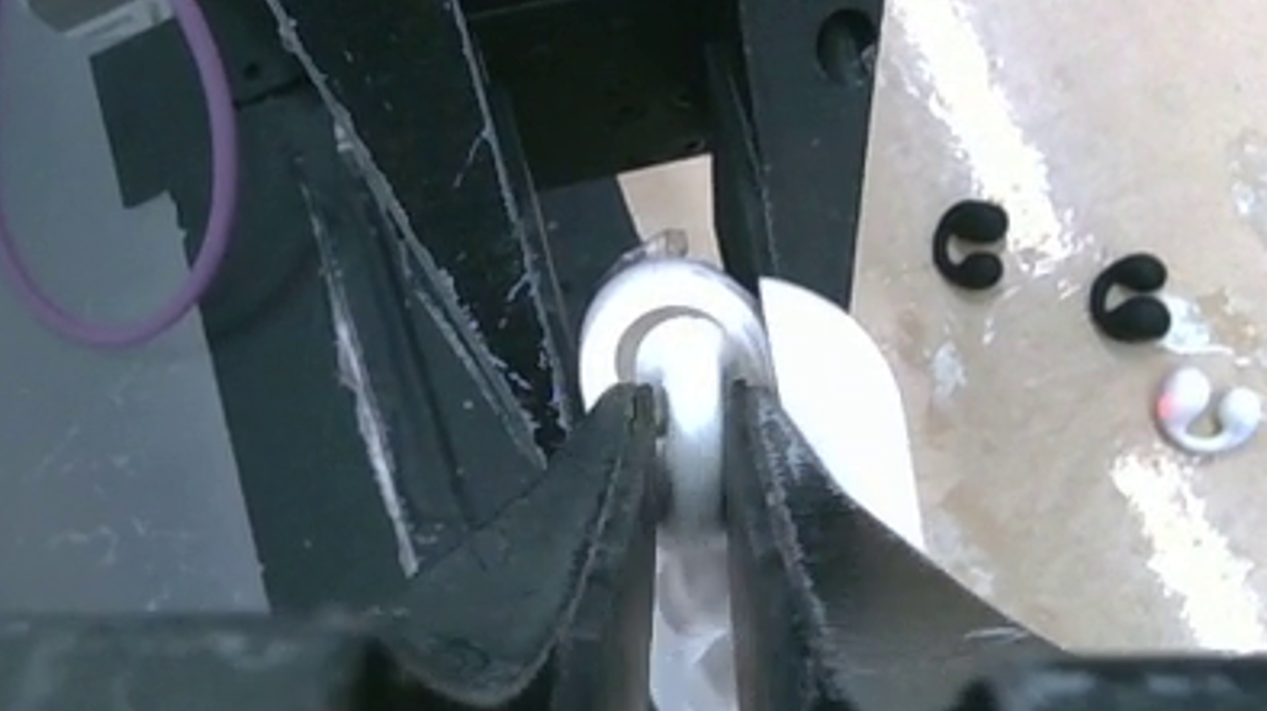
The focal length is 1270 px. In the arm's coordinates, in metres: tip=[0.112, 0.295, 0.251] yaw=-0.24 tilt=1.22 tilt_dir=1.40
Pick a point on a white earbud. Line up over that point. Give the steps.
White earbud: at (692, 435)
Spot straight below the gripper: (853, 580)
Gap right in the picture ~ 0.000 m
Gap up in the picture ~ -0.002 m
Picture right, in the arm's axes = (cos(yaw), sin(yaw)) = (cos(-0.24), sin(-0.24)) = (0.971, -0.238)
Picture up, in the arm's axes = (-sin(yaw), cos(yaw)) = (0.238, 0.971)
Move = gap right * picture right + gap up * picture up = 0.000 * (0.971, -0.238) + (-0.002) * (0.238, 0.971) = (0.000, -0.002) m
New position = tip + move = (0.112, 0.295) + (0.000, -0.002) = (0.112, 0.293) m
Distance to move = sqrt(0.000**2 + (-0.002)**2) = 0.002 m
Lined up already (within 0.02 m)? 0.002 < 0.02, so yes
